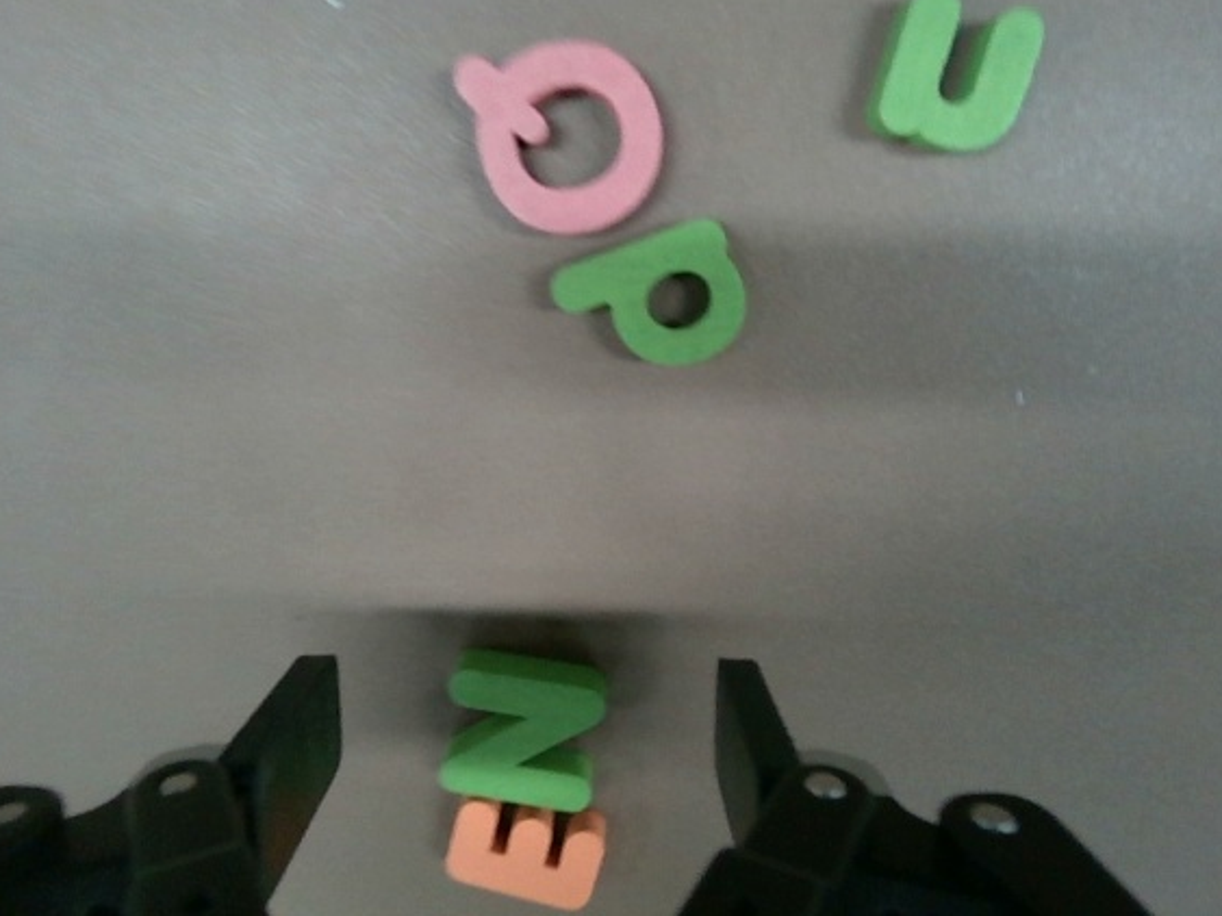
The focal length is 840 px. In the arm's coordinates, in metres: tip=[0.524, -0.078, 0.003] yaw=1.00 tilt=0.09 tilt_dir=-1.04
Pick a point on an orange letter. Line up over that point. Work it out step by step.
Orange letter: at (519, 862)
Going straight down, the gripper lands at: (527, 710)
Offset right in the image ≈ -0.003 m
Offset up in the image ≈ -0.038 m
Image right, in the arm's axes = (cos(yaw), sin(yaw)) = (cos(1.00), sin(1.00)) = (0.540, 0.841)
Image up, in the arm's axes = (-sin(yaw), cos(yaw)) = (-0.841, 0.540)
Move = offset right × image right + offset up × image up = -0.003 × (0.540, 0.841) + (-0.038) × (-0.841, 0.540) = (0.030, -0.023) m
New position = tip + move = (0.524, -0.078) + (0.030, -0.023) = (0.554, -0.101) m
Length of the move = √(0.030² + (-0.023)²) = 0.038 m
Already lined up (within 0.02 m)? 0.038 ≥ 0.02, so no
